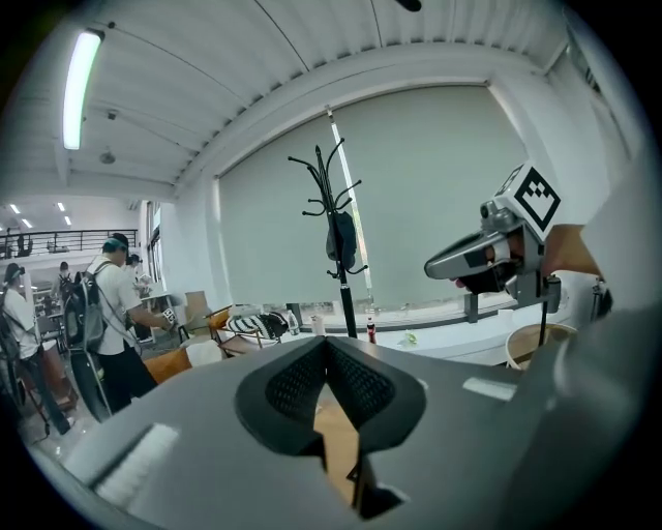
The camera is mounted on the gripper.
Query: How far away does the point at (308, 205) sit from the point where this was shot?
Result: The range from the camera to the point at (308, 205) is 4.4 ft.
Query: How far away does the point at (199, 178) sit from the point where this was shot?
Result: The range from the camera to the point at (199, 178) is 5.6 ft.
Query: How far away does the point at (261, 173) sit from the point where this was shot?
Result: The range from the camera to the point at (261, 173) is 4.9 ft.
